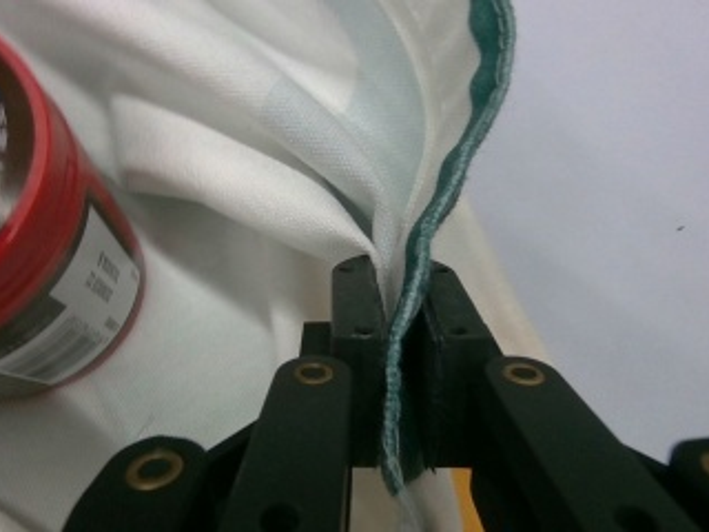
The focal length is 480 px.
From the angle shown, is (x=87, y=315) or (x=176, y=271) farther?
(x=176, y=271)

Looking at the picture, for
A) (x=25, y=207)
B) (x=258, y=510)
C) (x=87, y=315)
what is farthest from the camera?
(x=87, y=315)

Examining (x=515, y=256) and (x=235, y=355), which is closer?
(x=235, y=355)

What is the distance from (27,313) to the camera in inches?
3.37

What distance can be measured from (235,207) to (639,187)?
16.6cm

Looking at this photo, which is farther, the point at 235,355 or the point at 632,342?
the point at 632,342

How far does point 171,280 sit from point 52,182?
7.0cm

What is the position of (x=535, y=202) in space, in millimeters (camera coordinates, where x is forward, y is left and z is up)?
(184, -69, 24)

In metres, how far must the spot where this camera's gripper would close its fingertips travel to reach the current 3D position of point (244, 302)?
0.053

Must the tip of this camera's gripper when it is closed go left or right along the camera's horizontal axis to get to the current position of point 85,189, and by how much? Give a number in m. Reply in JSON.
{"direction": "left", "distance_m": 0.060}

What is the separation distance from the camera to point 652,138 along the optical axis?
8.08 inches

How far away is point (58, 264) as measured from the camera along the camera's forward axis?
0.284ft

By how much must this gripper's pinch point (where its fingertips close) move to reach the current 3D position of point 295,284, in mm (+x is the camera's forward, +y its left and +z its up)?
(26, 24, 1)

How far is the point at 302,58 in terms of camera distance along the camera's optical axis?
0.177 metres

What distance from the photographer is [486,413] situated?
0.223ft

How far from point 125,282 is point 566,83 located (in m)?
0.189

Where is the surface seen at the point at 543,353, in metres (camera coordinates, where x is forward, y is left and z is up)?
(0.165, -0.065, -0.030)

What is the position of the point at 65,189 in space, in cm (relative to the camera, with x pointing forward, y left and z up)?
(8.4, 5.1, 1.4)

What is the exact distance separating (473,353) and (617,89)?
0.621 ft

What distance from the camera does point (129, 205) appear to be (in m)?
0.151

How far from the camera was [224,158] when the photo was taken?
0.366 feet

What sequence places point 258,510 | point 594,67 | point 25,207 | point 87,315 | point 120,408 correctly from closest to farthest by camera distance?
point 258,510 < point 25,207 < point 87,315 < point 120,408 < point 594,67

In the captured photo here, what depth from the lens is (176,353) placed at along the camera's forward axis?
14.0cm

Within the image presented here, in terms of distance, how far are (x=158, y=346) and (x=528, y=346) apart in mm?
119

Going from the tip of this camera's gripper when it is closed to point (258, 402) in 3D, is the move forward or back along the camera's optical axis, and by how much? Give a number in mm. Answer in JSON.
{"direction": "forward", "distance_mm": 27}

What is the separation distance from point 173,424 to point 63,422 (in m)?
0.029

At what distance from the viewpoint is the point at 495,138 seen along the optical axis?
0.190 meters
